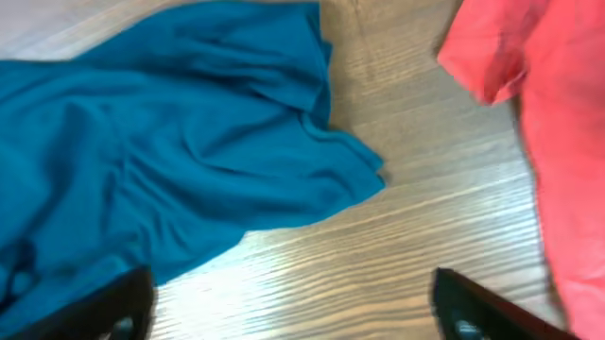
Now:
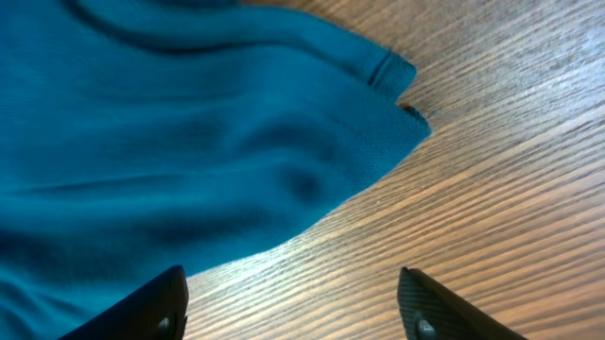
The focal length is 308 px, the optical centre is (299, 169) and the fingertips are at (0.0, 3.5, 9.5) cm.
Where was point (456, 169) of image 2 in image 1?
[395, 207]
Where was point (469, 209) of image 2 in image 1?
[397, 230]
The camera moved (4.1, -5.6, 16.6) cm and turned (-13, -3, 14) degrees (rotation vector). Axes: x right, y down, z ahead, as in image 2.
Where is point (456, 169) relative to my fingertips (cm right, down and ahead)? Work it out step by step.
Match in image 1: (395, 207)
Lens distortion: small
Without the rotation = (395, 207) rotated by (13, 3, -14) degrees = (412, 110)
Shift in y = 110 − 169 = -59 px
Pixels from centre = 110 − 169 = -59 px
Depth = (focal length × move down − pixels from centre × move ahead) / shift = (308 × (-5.6) − (-59) × 16.6) / (-59) = (-1724.8 − (-979.4)) / (-59) = -745.4 / (-59) = 12.6 cm
Right of the camera = (x − centre x) × depth / focal length = (456 − 299) × 12.6 / 308 = 6.4 cm
Down from the camera = (y − centre y) × depth / focal length = (169 − 169) × 12.6 / 308 = 0.0 cm
Offset = (right, down, depth) − fingertips = (6.4, 0.0, 12.6) − (0.0, 3.5, 9.5) = (6.4, -3.5, 3.1) cm
If I closed now, would that point be between the fingertips? no
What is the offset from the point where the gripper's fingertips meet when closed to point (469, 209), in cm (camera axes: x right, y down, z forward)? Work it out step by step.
Match in image 1: (397, 230)
Lens distortion: small
Without the rotation = (397, 230) rotated by (13, 3, -14) degrees = (417, 133)
Shift in y = 133 − 209 = -76 px
Pixels from centre = 133 − 169 = -36 px
Depth = (focal length × move down − pixels from centre × move ahead) / shift = (308 × (-5.6) − (-36) × 16.6) / (-76) = (-1724.8 − (-597.6)) / (-76) = -1127.2 / (-76) = 14.8 cm
Right of the camera = (x − centre x) × depth / focal length = (469 − 299) × 14.8 / 308 = 8.2 cm
Down from the camera = (y − centre y) × depth / focal length = (209 − 169) × 14.8 / 308 = 1.9 cm
Offset = (right, down, depth) − fingertips = (8.2, 1.9, 14.8) − (0.0, 3.5, 9.5) = (8.2, -1.6, 5.3) cm
If I closed now, would that point be between the fingertips? no
